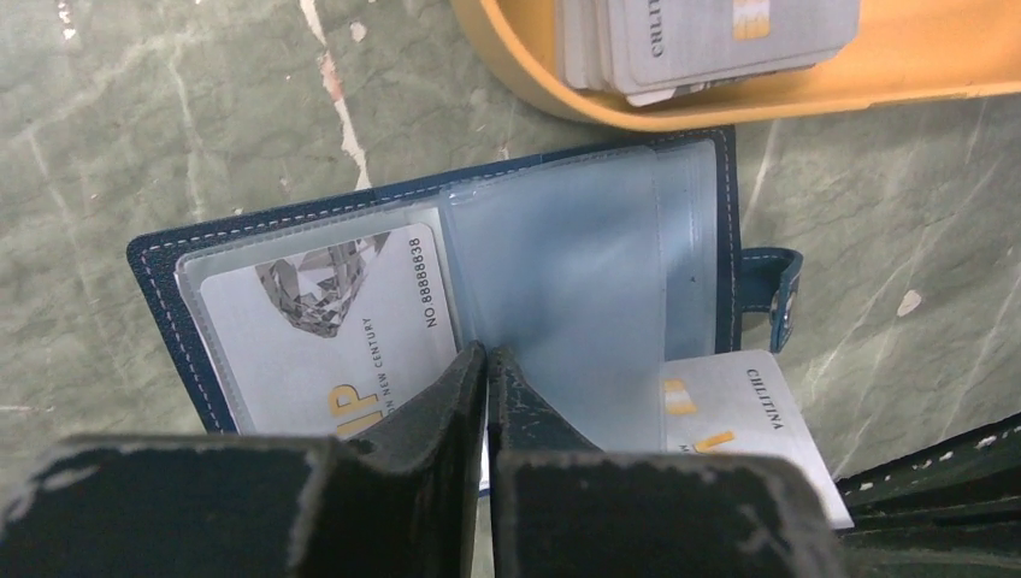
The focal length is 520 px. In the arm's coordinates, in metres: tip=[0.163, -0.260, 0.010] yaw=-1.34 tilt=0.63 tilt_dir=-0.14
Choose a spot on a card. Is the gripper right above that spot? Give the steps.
Card: pixel (732, 412)
Where the gripper would land: (483, 345)
Offset right in the image ≈ 0.054 m
Offset up in the image ≈ -0.006 m
Image right, in the arm's axes = (cos(yaw), sin(yaw)) = (cos(-1.34), sin(-1.34)) = (0.229, -0.973)
Image up, in the arm's axes = (-sin(yaw), cos(yaw)) = (0.973, 0.229)
Move = offset right × image right + offset up × image up = 0.054 × (0.229, -0.973) + (-0.006) × (0.973, 0.229) = (0.007, -0.054) m
Target = tip + move = (0.163, -0.260) + (0.007, -0.054) = (0.170, -0.314) m
Length of the move = √(0.007² + (-0.054)²) = 0.054 m
Lined up (within 0.02 m)? 0.054 ≥ 0.02, so no
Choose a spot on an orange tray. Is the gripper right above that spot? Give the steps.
Orange tray: pixel (933, 48)
Where the gripper would land: (483, 345)
Offset right in the image ≈ 0.132 m
Offset up in the image ≈ 0.085 m
Image right, in the arm's axes = (cos(yaw), sin(yaw)) = (cos(-1.34), sin(-1.34)) = (0.229, -0.973)
Image up, in the arm's axes = (-sin(yaw), cos(yaw)) = (0.973, 0.229)
Move = offset right × image right + offset up × image up = 0.132 × (0.229, -0.973) + 0.085 × (0.973, 0.229) = (0.113, -0.109) m
Target = tip + move = (0.163, -0.260) + (0.113, -0.109) = (0.276, -0.369) m
Length of the move = √(0.113² + (-0.109)²) = 0.157 m
Lined up (within 0.02 m)? 0.157 ≥ 0.02, so no
